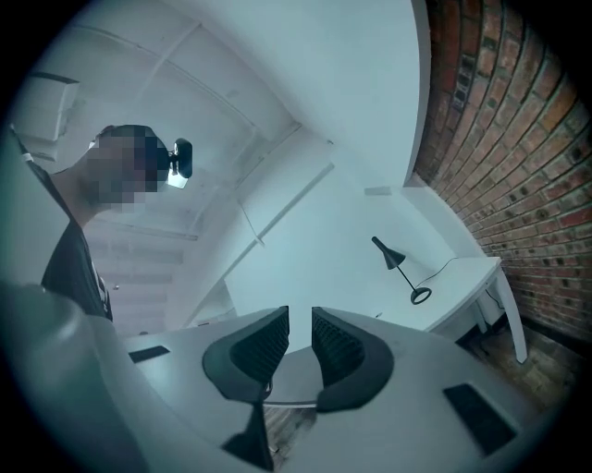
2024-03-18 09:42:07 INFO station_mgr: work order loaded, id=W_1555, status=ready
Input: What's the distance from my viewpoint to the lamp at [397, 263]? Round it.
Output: Approx. 0.7 m.
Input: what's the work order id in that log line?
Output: W_1555
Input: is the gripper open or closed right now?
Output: open, with a gap
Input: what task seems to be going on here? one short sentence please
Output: no clear task can be made out from this one photo.
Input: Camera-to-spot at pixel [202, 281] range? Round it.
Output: Approx. 2.2 m.
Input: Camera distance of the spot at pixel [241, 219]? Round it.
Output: Approx. 1.8 m.
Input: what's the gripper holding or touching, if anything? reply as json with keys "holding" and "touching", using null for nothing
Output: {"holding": null, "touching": null}
